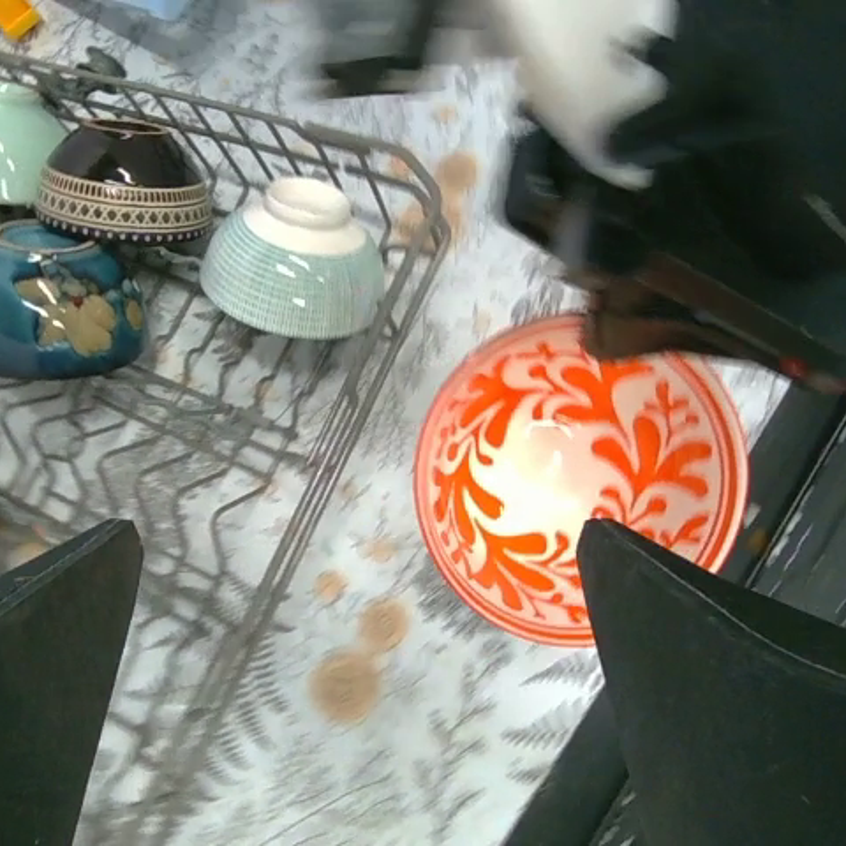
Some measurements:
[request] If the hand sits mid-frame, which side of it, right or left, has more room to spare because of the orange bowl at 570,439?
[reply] left
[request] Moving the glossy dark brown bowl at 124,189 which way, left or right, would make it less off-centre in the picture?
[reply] right
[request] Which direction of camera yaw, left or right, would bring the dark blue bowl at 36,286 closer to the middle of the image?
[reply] left
